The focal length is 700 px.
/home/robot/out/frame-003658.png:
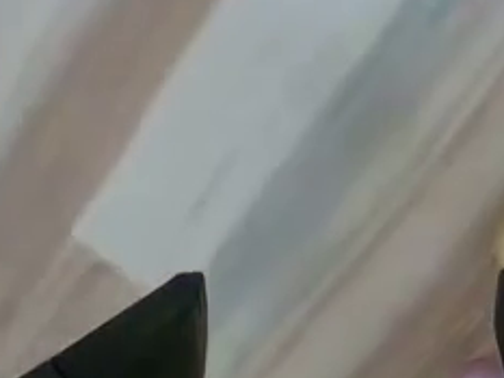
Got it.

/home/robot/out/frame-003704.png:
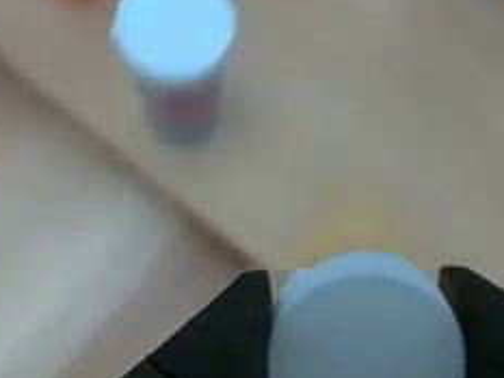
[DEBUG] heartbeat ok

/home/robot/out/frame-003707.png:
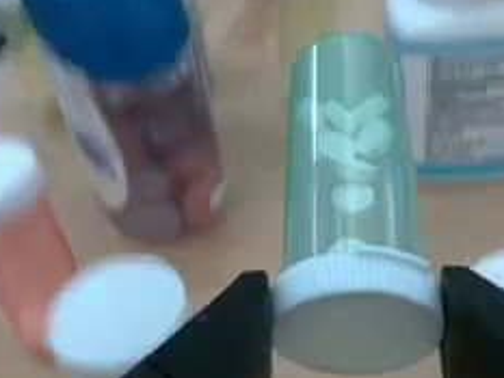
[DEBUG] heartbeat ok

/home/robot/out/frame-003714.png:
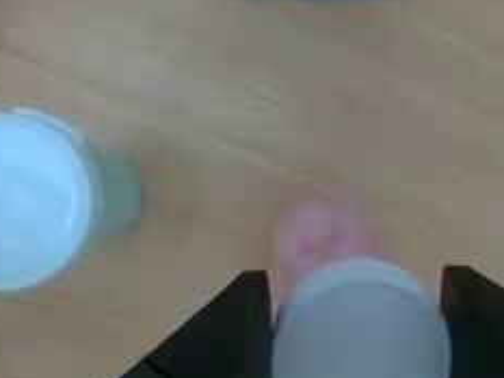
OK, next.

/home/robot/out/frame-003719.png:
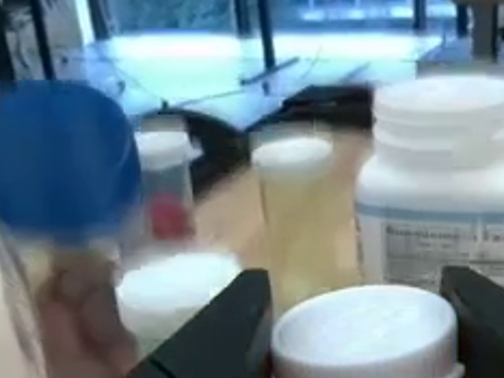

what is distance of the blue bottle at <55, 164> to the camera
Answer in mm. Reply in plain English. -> The scene depth at the blue bottle at <55, 164> is 164 millimetres.
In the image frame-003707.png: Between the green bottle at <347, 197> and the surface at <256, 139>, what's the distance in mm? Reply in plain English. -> Taking depth into account, the green bottle at <347, 197> and the surface at <256, 139> are 160 millimetres apart.
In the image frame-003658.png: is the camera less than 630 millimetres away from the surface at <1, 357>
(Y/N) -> Y.
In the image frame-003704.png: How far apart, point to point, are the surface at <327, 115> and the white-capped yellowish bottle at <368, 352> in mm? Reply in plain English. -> Straight-line distance, the surface at <327, 115> to the white-capped yellowish bottle at <368, 352>: 136 millimetres.
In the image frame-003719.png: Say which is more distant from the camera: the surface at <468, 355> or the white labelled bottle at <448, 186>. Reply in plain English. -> Between the surface at <468, 355> and the white labelled bottle at <448, 186>, the object deeper in the scene is the white labelled bottle at <448, 186>.
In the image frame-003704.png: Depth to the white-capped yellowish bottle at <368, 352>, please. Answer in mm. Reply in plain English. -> The z-distance from the camera to the white-capped yellowish bottle at <368, 352> is 89 millimetres.
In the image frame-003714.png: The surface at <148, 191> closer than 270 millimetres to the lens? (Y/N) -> Y.
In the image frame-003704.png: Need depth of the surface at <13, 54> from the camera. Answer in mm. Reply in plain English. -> The surface at <13, 54> appears at a camera distance of 215 millimetres.
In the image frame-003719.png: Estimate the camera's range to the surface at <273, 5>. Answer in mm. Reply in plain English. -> Seen from the camera, the surface at <273, 5> lies at a depth of 4045 millimetres.
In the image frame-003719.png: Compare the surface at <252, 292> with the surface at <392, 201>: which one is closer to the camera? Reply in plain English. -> Between the surface at <392, 201> and the surface at <252, 292>, the nearer to the camera turns out to be the surface at <252, 292>.
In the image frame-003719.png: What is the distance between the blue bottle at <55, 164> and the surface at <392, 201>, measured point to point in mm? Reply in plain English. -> The real-world distance between the blue bottle at <55, 164> and the surface at <392, 201> is approximately 87 millimetres.
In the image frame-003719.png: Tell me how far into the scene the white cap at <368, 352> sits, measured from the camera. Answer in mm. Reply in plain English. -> The z-distance from the camera to the white cap at <368, 352> is 94 millimetres.
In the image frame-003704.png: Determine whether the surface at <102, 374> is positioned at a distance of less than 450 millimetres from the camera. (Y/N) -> Y.
